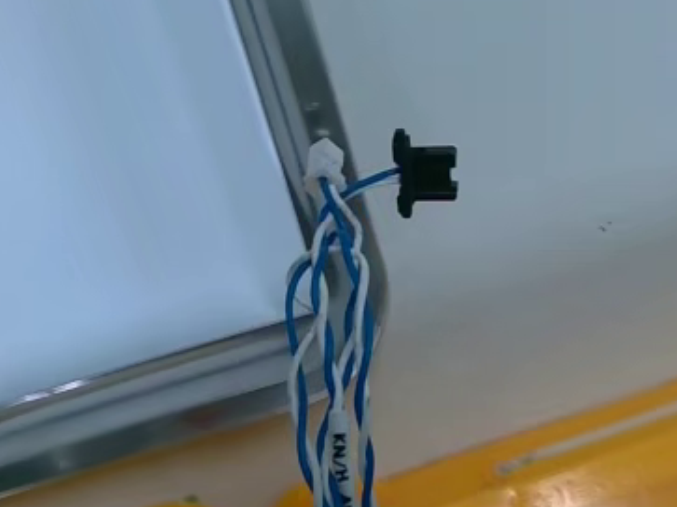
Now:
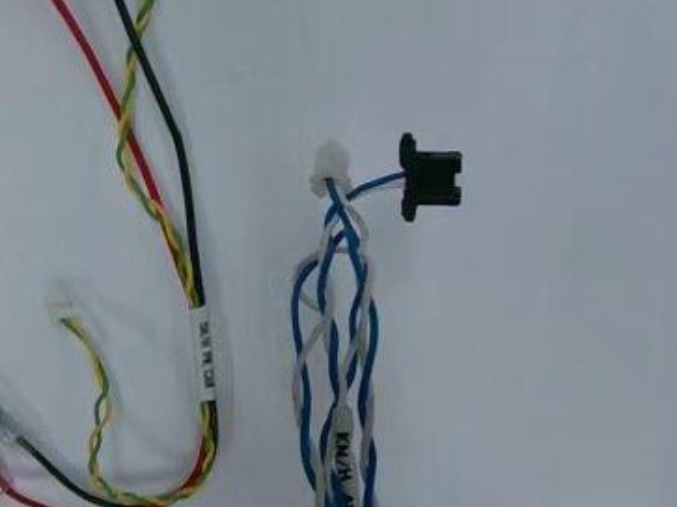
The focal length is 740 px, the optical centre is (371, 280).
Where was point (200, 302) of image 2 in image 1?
out of view
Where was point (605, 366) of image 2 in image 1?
[156, 168]
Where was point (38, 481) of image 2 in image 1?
out of view
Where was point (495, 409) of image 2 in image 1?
[95, 220]
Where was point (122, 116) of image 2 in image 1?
out of view
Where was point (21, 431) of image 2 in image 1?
out of view
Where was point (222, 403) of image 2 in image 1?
out of view
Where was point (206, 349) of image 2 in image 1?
out of view
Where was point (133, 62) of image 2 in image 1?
out of view
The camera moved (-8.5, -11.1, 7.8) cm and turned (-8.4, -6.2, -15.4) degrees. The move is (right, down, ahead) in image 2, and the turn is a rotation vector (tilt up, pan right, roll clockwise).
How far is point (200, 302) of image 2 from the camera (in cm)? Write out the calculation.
Match in image 1: out of view, so can't triangulate
Depth by eye ≈ 17.5 cm
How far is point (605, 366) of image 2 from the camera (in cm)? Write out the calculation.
Match in image 1: (156, 168)
Lens distortion: small
Corrected for the turn = (156, 168) rotated by (8.4, 6.2, 15.4) degrees = (285, 15)
Parallax in y = 15 - 366 = -351 px
Pixels from centre = 15 - 280 = -265 px
Depth = (focal length × move down - pixels from centre × move ahead) / parallax = (740 × (-11.1) - (-265) × 7.8) / (-351) = (-8214 - (-2067)) / (-351) = -6147 / (-351) = 17.5 cm
